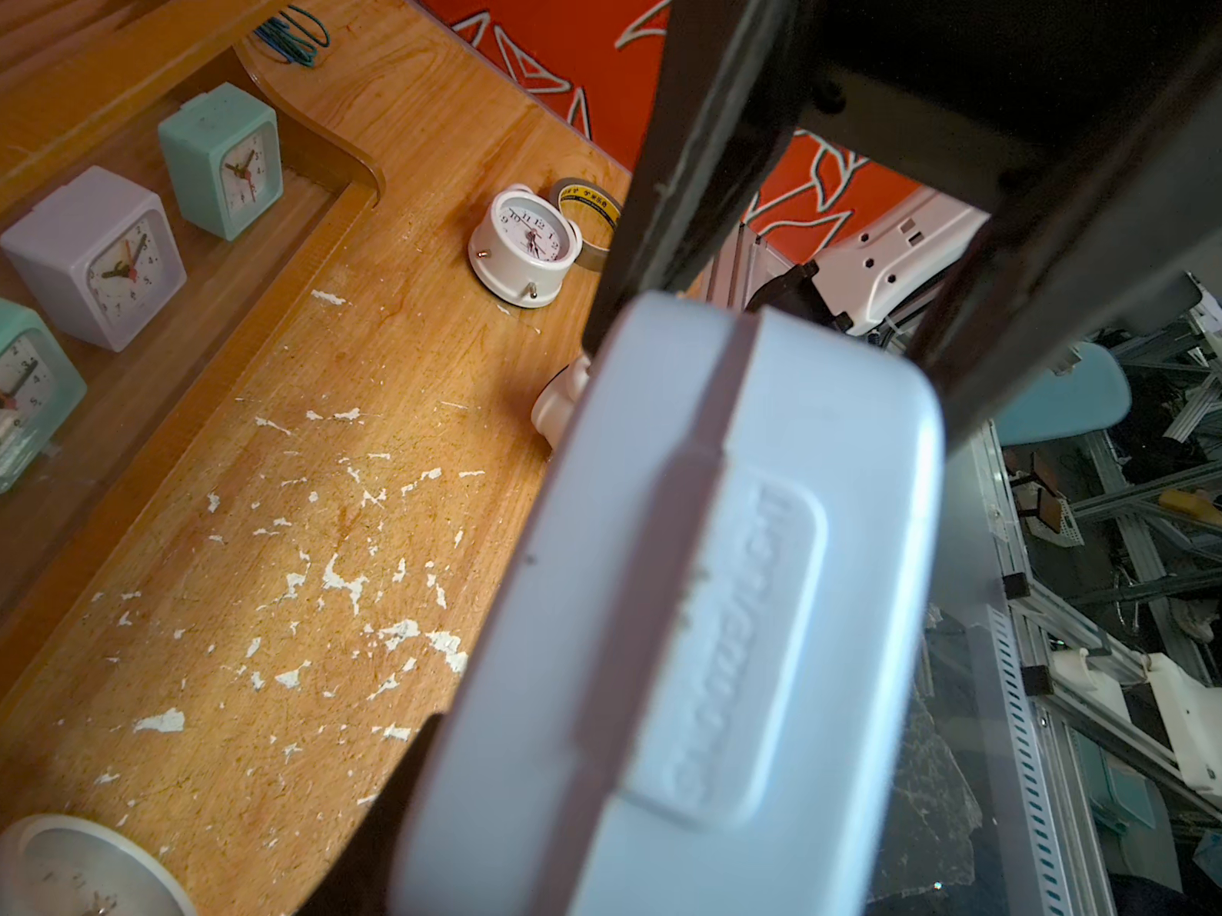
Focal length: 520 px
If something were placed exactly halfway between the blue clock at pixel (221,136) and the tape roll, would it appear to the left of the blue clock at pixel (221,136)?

no

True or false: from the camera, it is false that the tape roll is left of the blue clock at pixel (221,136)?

true

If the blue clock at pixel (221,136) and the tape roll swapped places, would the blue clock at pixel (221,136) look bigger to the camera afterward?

no

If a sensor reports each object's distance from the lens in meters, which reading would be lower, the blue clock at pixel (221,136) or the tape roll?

the blue clock

